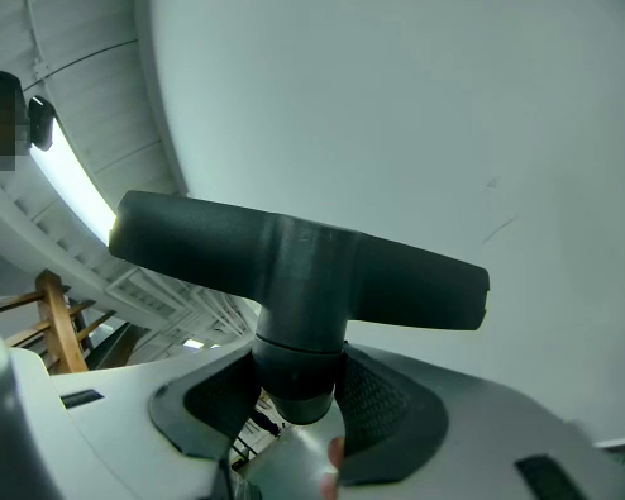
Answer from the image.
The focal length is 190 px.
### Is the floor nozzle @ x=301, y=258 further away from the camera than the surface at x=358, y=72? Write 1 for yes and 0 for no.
0

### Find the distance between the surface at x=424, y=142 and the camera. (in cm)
19.7 cm

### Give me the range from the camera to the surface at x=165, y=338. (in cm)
255.2 cm

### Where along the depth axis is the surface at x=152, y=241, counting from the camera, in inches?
3.2 in

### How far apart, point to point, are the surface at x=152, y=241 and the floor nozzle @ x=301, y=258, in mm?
80 mm

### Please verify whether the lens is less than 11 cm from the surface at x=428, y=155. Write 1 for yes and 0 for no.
0

